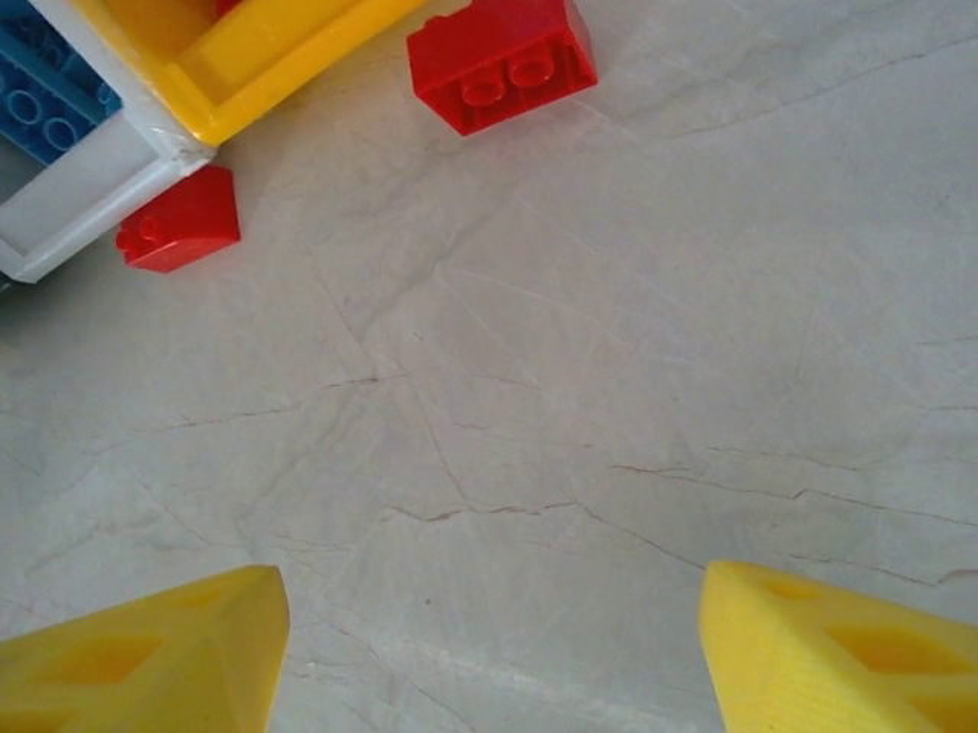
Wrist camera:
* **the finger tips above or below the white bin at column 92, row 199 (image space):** below
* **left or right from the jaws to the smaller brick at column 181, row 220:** left
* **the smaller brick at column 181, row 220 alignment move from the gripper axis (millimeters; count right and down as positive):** -121, -21
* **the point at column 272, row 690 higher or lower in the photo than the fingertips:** lower
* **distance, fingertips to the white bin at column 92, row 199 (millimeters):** 231
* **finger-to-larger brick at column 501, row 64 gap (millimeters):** 150
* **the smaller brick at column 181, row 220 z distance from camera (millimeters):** 236
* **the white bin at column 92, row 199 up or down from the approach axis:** up
